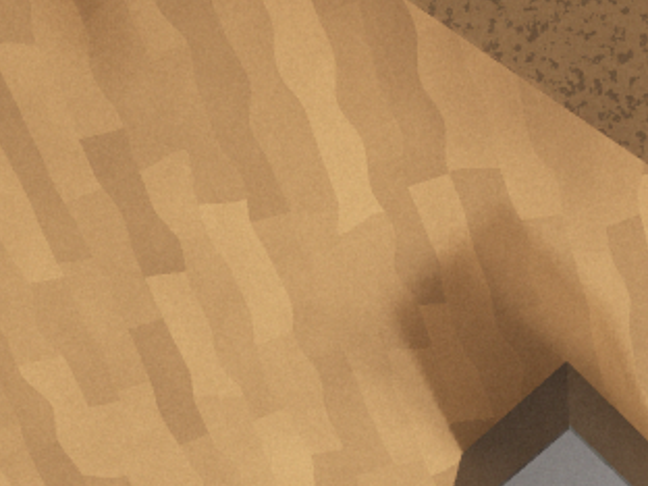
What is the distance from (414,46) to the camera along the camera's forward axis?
13.8 cm

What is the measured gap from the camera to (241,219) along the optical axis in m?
0.155

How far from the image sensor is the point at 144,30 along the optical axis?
153mm

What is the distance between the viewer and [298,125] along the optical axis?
148 millimetres

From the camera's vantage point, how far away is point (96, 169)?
0.162 metres

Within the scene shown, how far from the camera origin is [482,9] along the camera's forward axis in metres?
0.107
